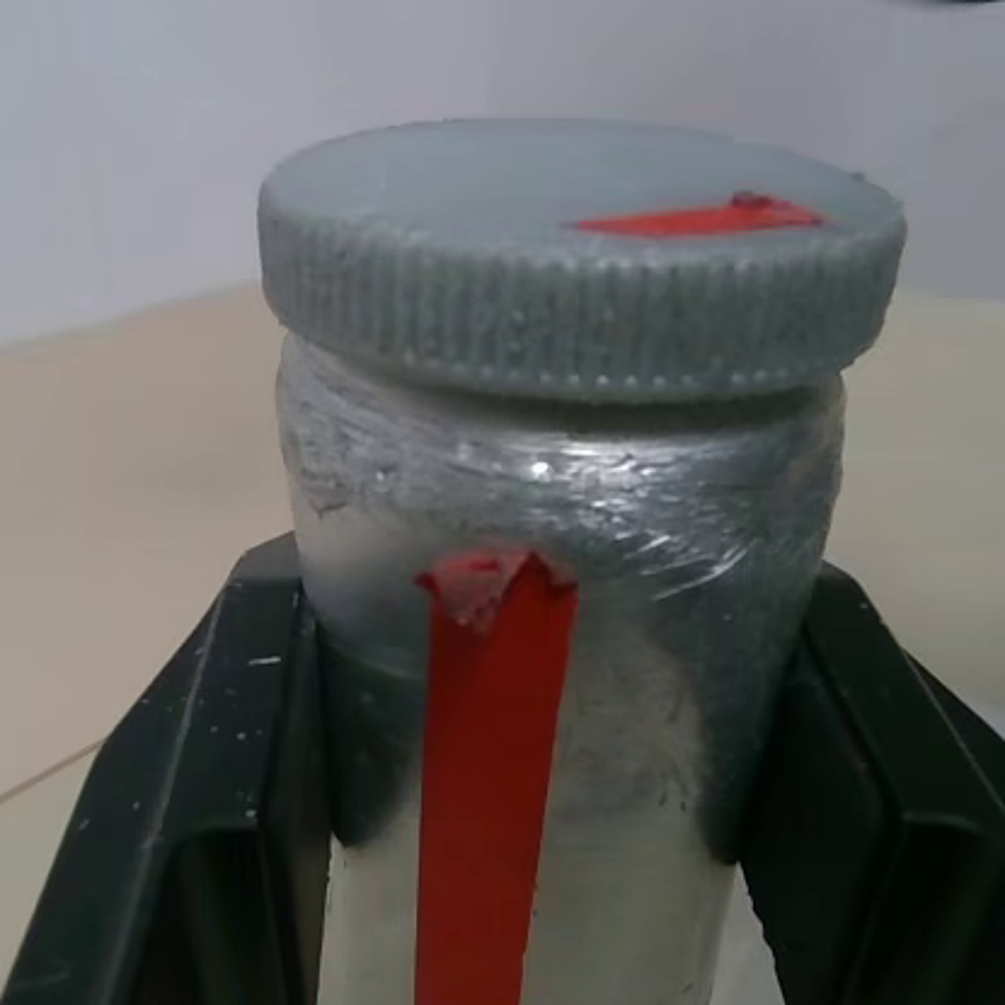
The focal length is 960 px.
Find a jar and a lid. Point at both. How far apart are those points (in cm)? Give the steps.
Jar: pixel (546, 640), depth: about 6.2 cm
Lid: pixel (582, 250), depth: about 5.4 cm
Difference in the image plane: about 2.3 cm
Depth difference = 6.2 - 5.4 = 0.8 cm
Straight-line distance = sqrt(difference in the image plane^2 + depth difference^2) = sqrt(2.3^2 + 0.8^2) = 2.4 cm
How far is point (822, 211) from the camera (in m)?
0.062
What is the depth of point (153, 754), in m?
0.062
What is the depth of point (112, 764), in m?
0.063
